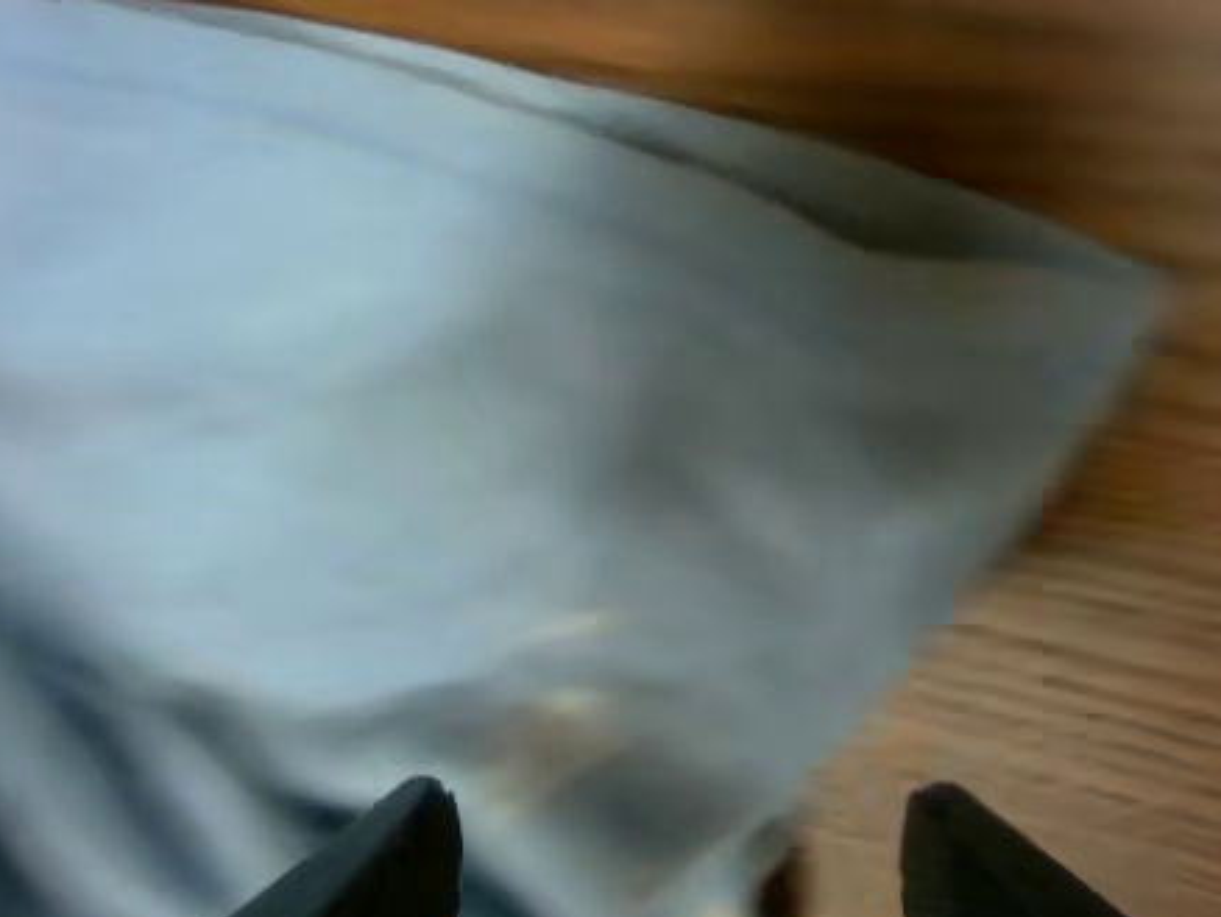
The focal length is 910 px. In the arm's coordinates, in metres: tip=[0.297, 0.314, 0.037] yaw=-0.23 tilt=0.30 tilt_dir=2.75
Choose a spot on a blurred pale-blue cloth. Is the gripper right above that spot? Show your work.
Blurred pale-blue cloth: at (355, 419)
Going straight down, the gripper lands at: (762, 632)
Gap right in the image ≈ -0.066 m
Gap up in the image ≈ 0.027 m
Image right, in the arm's axes = (cos(yaw), sin(yaw)) = (cos(-0.23), sin(-0.23)) = (0.974, -0.228)
Image up, in the arm's axes = (-sin(yaw), cos(yaw)) = (0.228, 0.974)
Move = gap right × image right + gap up × image up = -0.066 × (0.974, -0.228) + 0.027 × (0.228, 0.974) = (-0.058, 0.041) m
Target = tip + move = (0.297, 0.314) + (-0.058, 0.041) = (0.239, 0.355) m
Distance to move = √((-0.058)² + 0.041²) = 0.071 m
Lined up (within 0.02 m)? 0.071 ≥ 0.02, so no
